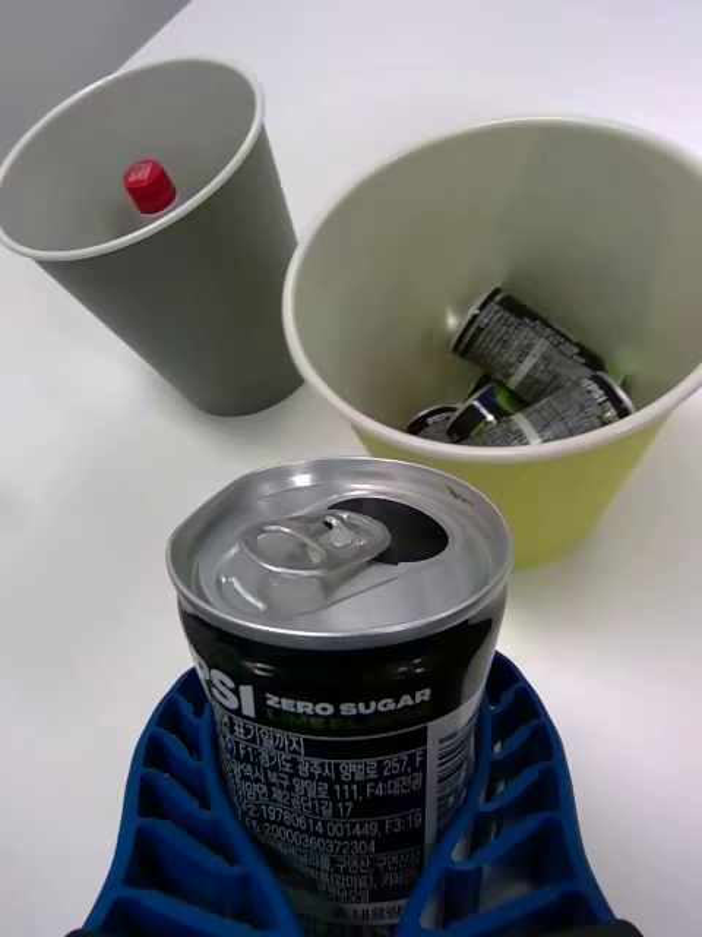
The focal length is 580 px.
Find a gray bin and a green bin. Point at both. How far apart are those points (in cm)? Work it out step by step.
Gray bin: at (160, 234), depth ≈ 34.2 cm
Green bin: at (534, 505), depth ≈ 28.3 cm
Gap across the image ≈ 25.9 cm
Depth gap = 34.2 - 28.3 = 5.9 cm
Total distance = √(gap across the image² + depth gap²) = √(25.9² + 5.9²) = 26.6 cm
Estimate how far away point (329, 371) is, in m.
0.319
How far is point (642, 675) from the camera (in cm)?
37.1
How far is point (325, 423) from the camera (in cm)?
52.2
